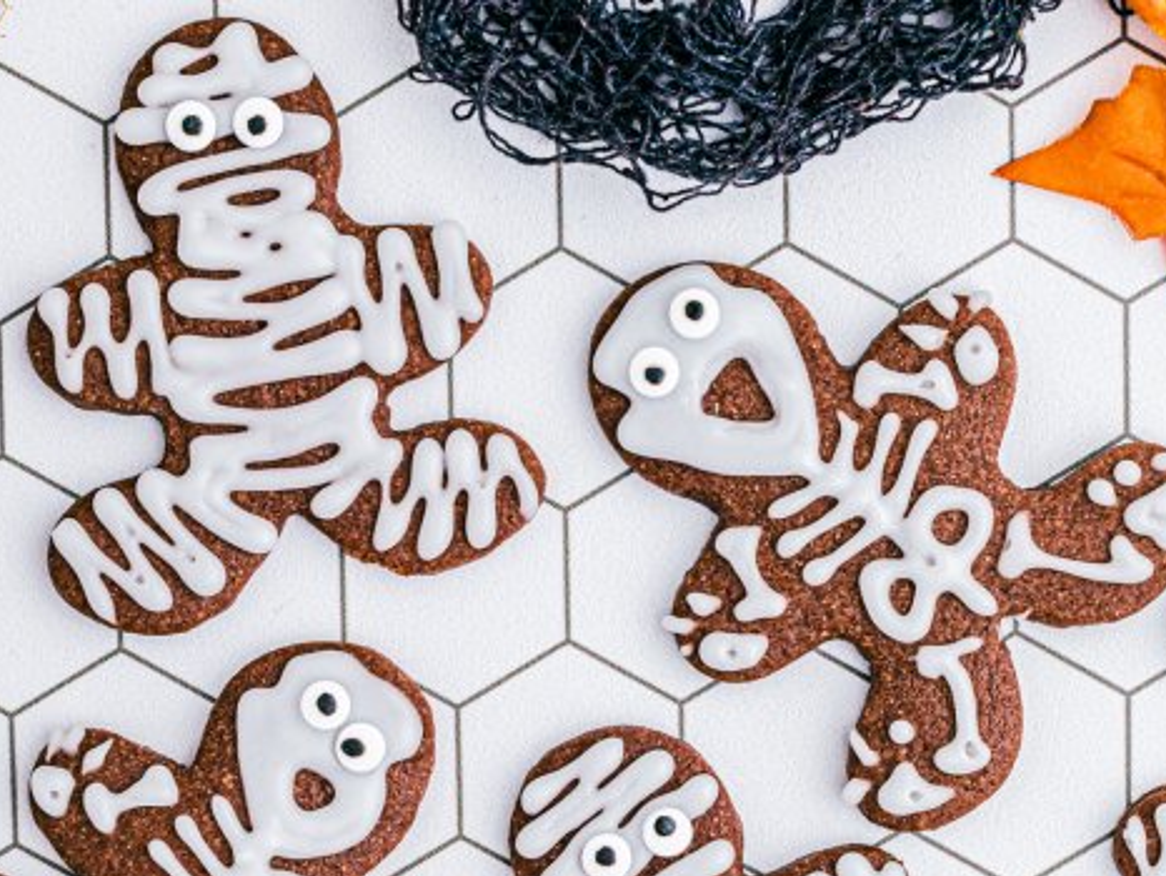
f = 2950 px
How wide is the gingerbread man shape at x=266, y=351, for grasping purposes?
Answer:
Somewhere near 0.086 m.
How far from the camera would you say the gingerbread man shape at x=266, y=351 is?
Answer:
Its depth is about 0.471 m.
